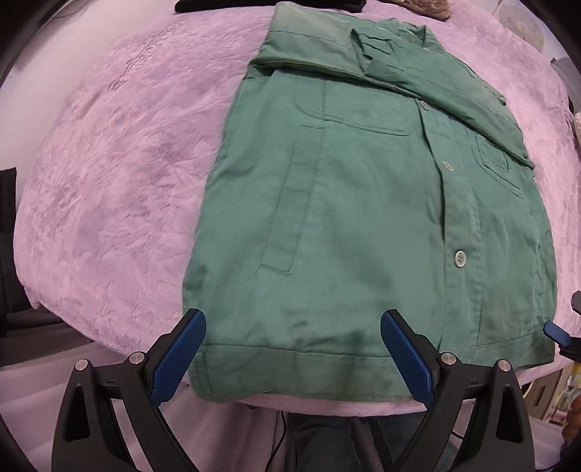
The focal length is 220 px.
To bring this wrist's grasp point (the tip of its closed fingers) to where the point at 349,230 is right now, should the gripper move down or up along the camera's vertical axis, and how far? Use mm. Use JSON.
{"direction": "up", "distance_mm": 46}

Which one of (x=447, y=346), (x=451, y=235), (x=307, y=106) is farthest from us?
(x=307, y=106)

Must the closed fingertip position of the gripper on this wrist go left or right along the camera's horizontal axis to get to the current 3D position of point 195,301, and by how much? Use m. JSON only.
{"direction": "left", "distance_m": 0.067}

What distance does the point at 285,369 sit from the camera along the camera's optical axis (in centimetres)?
13.3

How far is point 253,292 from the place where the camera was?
147 mm

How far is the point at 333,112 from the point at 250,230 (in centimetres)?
14.2

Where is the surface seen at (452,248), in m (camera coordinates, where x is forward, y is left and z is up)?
(0.153, -0.135, -0.001)

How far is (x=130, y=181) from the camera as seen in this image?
0.172 m

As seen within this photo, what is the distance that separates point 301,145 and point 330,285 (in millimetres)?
117

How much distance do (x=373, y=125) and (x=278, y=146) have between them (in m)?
0.099

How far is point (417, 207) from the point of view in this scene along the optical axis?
0.162 meters

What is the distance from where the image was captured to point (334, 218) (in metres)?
0.157

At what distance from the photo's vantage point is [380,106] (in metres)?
0.194

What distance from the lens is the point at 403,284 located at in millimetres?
140

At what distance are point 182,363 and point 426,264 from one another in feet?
0.550

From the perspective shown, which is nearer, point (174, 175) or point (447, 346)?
point (447, 346)

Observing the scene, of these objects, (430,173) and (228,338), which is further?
(430,173)

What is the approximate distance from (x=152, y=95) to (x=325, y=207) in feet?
0.876

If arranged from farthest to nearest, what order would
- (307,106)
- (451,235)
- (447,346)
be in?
(307,106), (451,235), (447,346)

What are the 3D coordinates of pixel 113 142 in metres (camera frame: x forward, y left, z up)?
(0.182, 0.211, 0.125)

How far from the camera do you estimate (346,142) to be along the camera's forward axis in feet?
0.589

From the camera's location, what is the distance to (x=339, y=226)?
0.509ft

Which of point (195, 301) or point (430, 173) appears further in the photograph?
point (430, 173)

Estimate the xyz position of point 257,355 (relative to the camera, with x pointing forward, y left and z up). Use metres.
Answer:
(0.133, 0.022, -0.071)

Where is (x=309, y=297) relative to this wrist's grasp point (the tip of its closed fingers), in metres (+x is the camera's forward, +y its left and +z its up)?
(0.012, -0.012, 0.002)

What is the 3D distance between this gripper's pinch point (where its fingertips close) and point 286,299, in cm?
1.4

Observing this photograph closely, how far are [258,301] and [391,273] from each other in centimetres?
9.3
